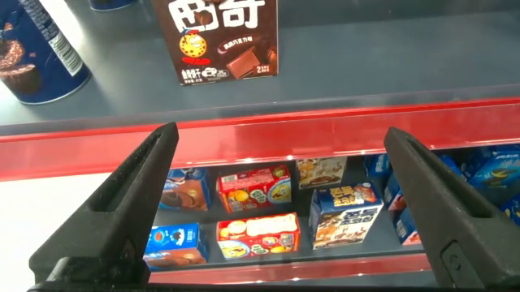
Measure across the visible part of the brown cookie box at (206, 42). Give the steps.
Actual span ~ 9.2 cm
Opposite edges: (166, 43), (277, 41)
Span in the image = sqrt((277 - 166)**2 + (43 - 41)**2) = 111 px
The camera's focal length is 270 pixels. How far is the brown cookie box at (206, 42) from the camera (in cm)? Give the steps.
Distance = focal length * actual span / span in the image = 270 * 9.2 / 111 = 22.4 cm
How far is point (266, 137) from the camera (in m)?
0.229
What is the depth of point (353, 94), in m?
0.236
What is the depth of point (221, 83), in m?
0.254
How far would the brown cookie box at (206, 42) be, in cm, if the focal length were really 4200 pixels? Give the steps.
Distance = focal length * actual span / span in the image = 4200 * 9.2 / 111 = 348.1 cm
